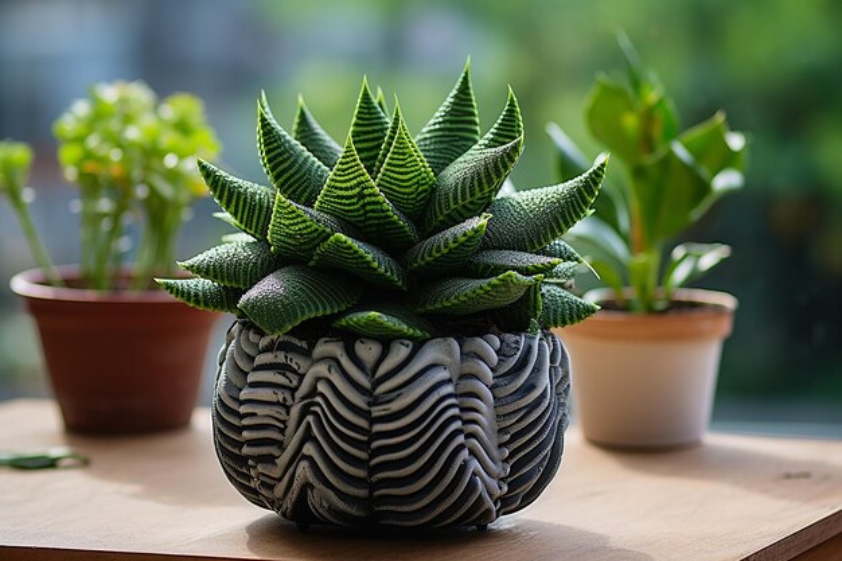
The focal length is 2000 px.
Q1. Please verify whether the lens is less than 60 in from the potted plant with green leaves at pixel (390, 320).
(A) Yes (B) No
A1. A

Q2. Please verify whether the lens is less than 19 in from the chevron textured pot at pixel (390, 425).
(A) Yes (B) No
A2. B

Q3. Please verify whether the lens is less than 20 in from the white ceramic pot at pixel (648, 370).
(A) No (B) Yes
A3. A

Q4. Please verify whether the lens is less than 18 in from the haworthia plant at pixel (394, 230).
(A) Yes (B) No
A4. B

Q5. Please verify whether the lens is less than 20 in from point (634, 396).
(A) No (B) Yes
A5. A

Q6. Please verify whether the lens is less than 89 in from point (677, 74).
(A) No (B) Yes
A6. B

